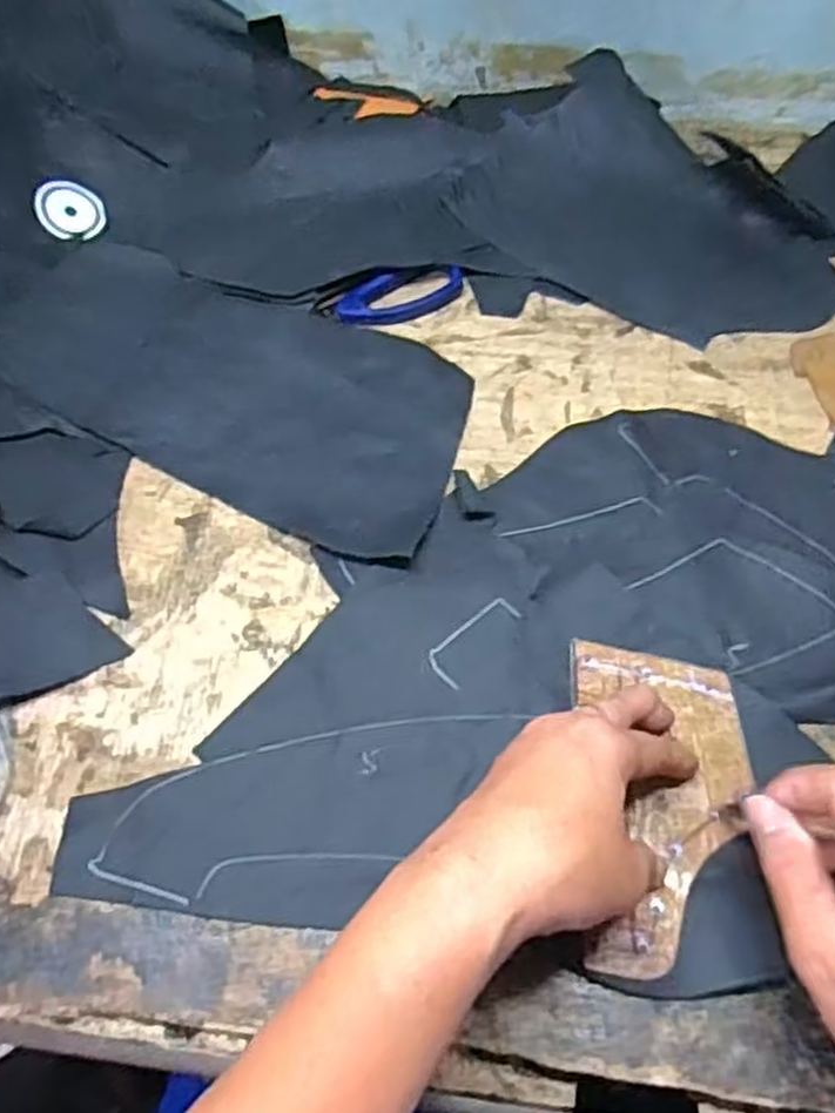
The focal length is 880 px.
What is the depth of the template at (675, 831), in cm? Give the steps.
Endpoints: (641, 652), (654, 981)
Real size: about 13.8 cm
Size in the image = sqrt((654 - 641)^2 + (981 - 652)^2) = 329 px
Depth = focal length * real size / size in the image = 880 * 13.8 / 329 = 36.9 cm
